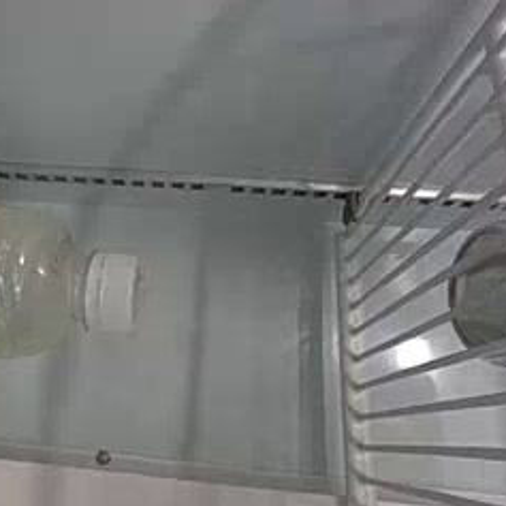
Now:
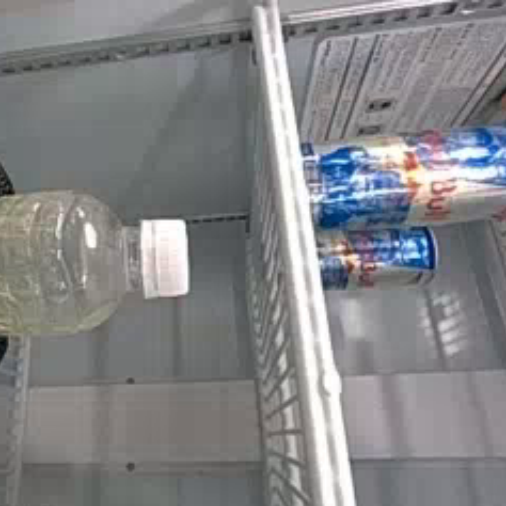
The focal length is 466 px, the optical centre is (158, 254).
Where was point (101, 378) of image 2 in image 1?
[50, 446]
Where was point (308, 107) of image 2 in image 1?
out of view
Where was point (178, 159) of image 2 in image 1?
[288, 31]
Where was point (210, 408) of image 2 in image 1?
out of view
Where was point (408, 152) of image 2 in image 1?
out of view
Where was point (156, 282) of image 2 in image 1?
moved
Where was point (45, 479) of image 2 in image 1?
out of view
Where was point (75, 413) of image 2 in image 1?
out of view
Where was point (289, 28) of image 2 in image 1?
out of view
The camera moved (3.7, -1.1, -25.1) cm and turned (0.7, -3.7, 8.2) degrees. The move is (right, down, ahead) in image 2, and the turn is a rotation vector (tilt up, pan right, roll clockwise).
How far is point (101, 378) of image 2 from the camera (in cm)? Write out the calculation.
Match in image 1: (50, 446)
Lens distortion: small
With the camera's turn undone = (50, 446) rotated by (-0.7, 3.7, -8.2) degrees = (109, 462)
Disparity in y = 462 - 378 = 84 px
Pixels from centre = 462 - 254 = 208 px
Depth = (focal length * move down - pixels from centre * move ahead) / disparity = (466 * (-1.1) - 208 * (-25.1)) / 84 = (-512.6 - (-5220.8)) / 84 = 4708.2 / 84 = 56.0 cm
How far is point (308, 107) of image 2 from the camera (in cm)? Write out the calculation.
Match in image 1: out of view, so can't triangulate
Estimated depth ≈ 38.2 cm
